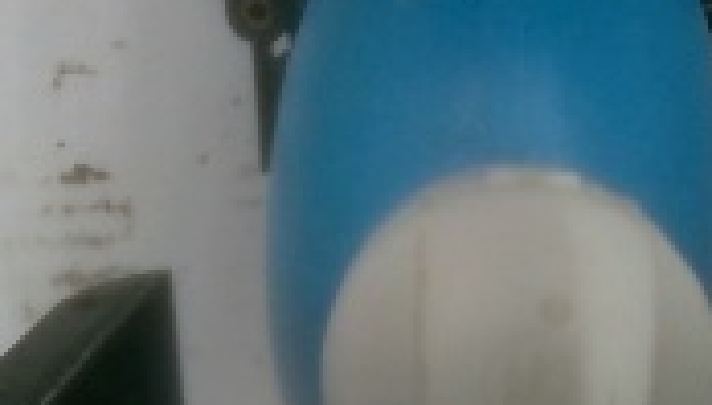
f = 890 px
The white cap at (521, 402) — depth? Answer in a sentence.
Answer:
The estimated depth of the white cap at (521, 402) from the camera is 7.1cm.
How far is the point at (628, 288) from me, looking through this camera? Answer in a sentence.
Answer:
In this image, the depth of the point at (628, 288) is roughly 7.1cm.
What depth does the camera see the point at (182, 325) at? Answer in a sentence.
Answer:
Along the camera's viewing axis, the point at (182, 325) is 30.1cm out.
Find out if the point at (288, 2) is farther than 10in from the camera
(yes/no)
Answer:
no
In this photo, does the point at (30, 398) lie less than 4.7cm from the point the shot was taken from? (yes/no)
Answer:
no
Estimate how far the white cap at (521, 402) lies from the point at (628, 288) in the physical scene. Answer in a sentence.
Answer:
The point at (628, 288) and the white cap at (521, 402) sit about 1.3cm from each other.
